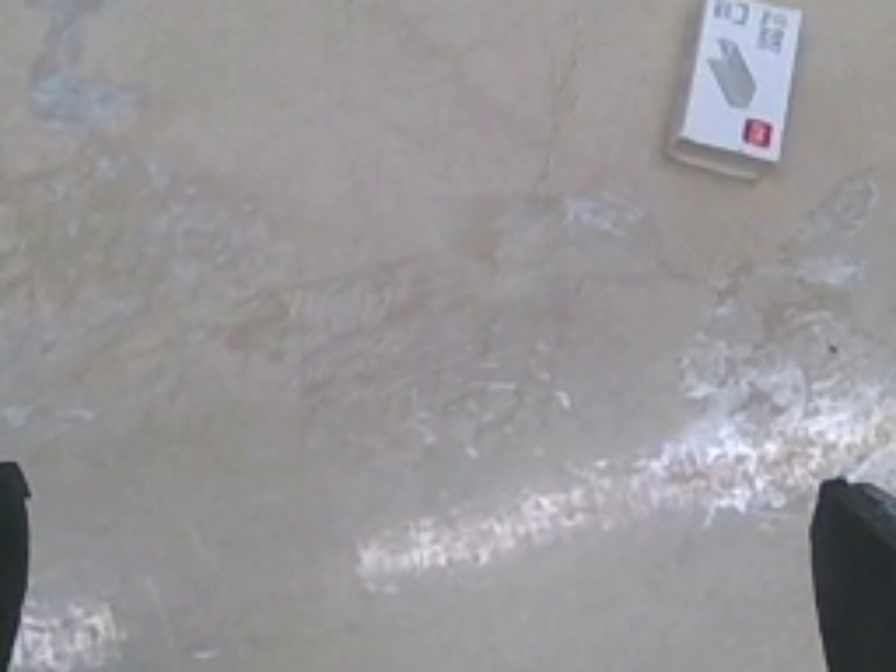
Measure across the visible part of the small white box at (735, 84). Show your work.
Physical span ≈ 3.1 cm
Endpoints: (689, 74), (788, 96)
Apparent span = √((788 - 689)² + (96 - 74)²) = 101 px
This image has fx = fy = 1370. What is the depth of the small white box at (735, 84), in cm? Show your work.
Depth = focal length × physical span / apparent span = 1370 × 3.1 / 101 = 42.0 cm
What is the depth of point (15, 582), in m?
0.14
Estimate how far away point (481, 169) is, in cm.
41.0
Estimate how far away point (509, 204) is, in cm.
40.7
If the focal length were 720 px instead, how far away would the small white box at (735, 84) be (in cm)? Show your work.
Depth = focal length × physical span / apparent span = 720 × 3.1 / 101 = 22.1 cm
